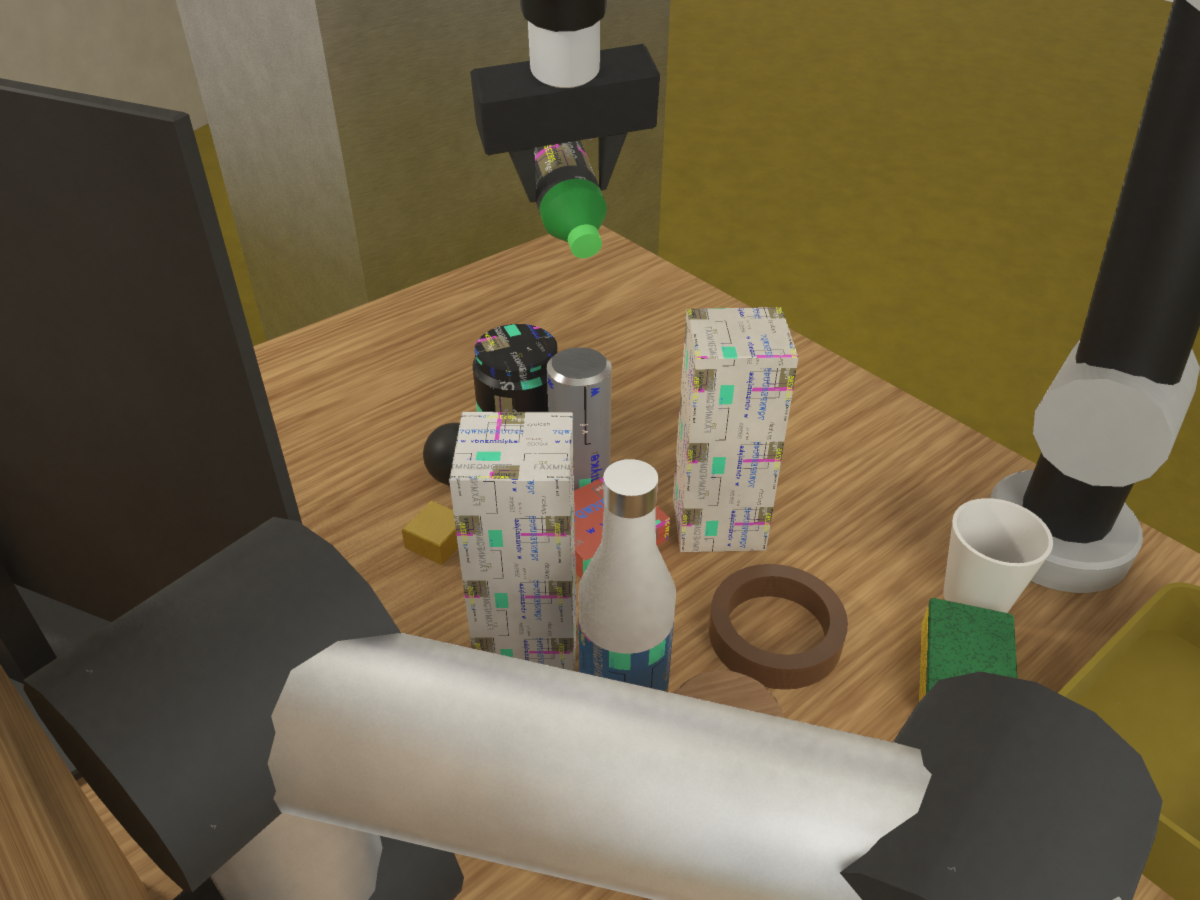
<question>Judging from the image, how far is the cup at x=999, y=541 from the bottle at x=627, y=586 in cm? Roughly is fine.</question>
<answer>36</answer>
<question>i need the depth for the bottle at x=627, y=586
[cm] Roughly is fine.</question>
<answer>55</answer>
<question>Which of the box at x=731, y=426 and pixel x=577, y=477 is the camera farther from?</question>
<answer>pixel x=577, y=477</answer>
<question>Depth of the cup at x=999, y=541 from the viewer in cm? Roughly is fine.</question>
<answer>75</answer>
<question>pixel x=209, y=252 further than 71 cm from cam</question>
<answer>no</answer>
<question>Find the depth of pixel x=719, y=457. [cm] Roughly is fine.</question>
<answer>73</answer>
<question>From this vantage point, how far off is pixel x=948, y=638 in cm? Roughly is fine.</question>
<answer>69</answer>
